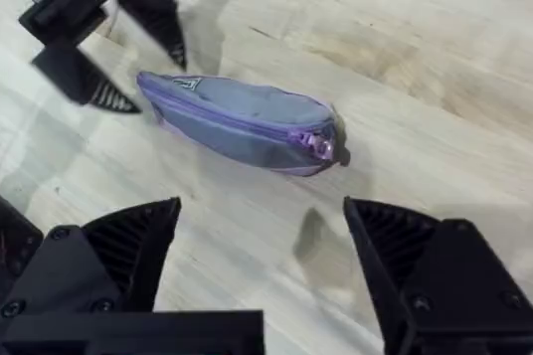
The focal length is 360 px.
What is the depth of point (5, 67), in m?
0.578
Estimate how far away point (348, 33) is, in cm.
39.0
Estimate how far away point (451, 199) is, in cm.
34.4
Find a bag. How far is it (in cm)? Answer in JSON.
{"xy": [246, 118], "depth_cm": 31.9}
